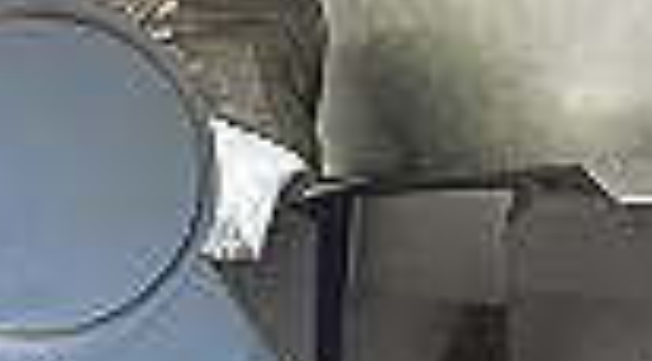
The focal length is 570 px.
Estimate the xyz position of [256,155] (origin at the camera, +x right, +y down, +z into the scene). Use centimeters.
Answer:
(-5.9, -2.3, 51.1)

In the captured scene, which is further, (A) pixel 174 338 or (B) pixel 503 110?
(B) pixel 503 110

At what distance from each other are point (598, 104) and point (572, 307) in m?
0.317

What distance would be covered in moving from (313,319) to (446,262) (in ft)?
0.434

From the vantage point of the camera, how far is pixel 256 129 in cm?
50.6

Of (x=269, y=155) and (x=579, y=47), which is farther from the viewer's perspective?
(x=579, y=47)

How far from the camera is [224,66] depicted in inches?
20.16

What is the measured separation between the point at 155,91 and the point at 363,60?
570mm

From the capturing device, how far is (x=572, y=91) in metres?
0.599

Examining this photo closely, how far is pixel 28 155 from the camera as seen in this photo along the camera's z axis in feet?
0.766

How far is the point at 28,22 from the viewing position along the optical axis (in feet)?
0.755

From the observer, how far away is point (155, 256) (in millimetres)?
266

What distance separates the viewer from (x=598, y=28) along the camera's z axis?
0.573m

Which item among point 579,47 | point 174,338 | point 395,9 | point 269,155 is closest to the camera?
point 174,338

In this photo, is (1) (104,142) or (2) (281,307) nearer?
(1) (104,142)

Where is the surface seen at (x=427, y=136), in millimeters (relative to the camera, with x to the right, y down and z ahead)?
(133, -58, 736)

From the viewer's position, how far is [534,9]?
24.40 inches

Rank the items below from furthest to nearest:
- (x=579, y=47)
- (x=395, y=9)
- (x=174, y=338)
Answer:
(x=395, y=9), (x=579, y=47), (x=174, y=338)

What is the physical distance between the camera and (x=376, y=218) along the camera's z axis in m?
0.536

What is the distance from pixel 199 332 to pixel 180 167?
0.081 m

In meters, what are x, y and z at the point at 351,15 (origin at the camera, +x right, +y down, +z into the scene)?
(0.037, -0.237, 0.810)

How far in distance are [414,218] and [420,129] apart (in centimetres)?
26.4

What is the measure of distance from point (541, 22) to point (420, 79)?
0.176 metres
